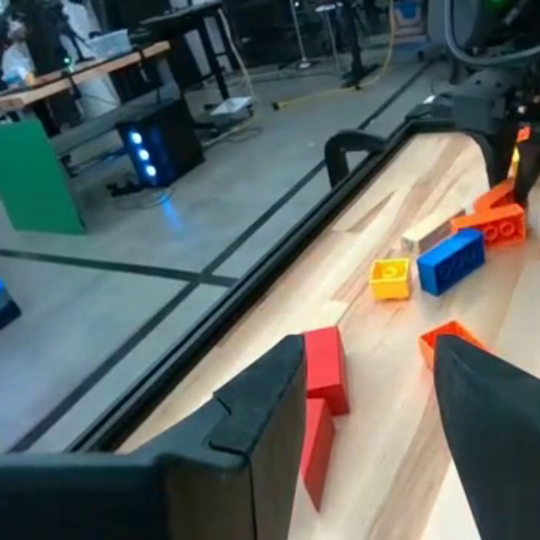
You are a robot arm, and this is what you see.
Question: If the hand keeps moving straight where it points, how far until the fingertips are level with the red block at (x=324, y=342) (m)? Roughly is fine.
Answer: 0.23 m

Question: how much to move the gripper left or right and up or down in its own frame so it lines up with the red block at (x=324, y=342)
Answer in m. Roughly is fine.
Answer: left 0.01 m / down 0.12 m

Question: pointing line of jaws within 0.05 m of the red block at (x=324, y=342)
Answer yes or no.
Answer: no

